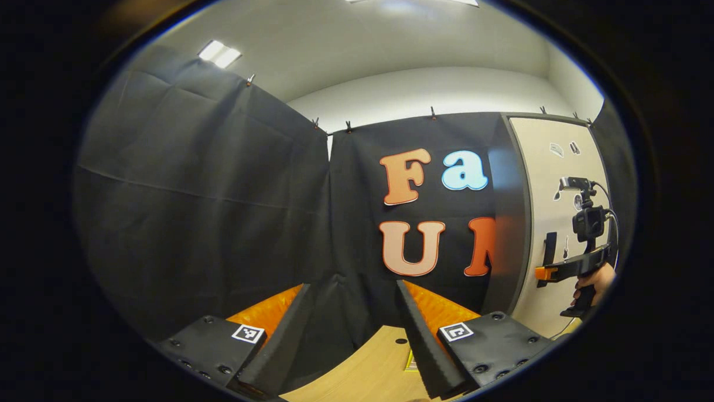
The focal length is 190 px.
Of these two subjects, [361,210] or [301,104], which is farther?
[301,104]

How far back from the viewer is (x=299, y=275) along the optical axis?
2.431ft

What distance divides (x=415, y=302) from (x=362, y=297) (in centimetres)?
95.9

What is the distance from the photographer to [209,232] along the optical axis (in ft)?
1.41

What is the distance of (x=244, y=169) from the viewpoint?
579mm

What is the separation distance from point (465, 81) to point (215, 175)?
84.84 inches

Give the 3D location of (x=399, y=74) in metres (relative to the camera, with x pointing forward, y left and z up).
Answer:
(1.618, -0.488, 1.611)

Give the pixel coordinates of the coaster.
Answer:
[410,361]

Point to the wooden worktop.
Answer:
(361, 377)

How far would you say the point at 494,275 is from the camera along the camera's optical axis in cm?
50.9

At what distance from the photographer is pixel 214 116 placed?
0.44 meters

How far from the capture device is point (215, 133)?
457 mm

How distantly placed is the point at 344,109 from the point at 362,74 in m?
0.68

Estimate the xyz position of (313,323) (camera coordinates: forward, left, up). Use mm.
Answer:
(727, 210, -692)

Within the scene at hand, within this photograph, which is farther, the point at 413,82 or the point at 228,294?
the point at 413,82

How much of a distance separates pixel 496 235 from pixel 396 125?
880 mm

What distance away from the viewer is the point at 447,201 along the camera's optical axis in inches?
31.64

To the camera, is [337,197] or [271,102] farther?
[337,197]

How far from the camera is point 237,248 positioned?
1.688 ft
